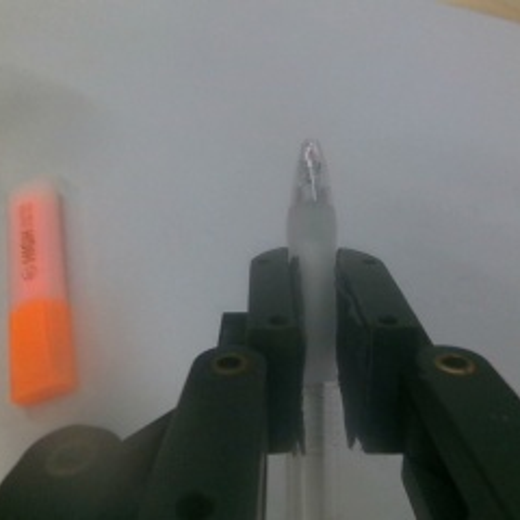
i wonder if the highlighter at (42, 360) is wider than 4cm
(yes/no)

no

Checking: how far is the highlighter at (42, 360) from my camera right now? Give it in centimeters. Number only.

18.6

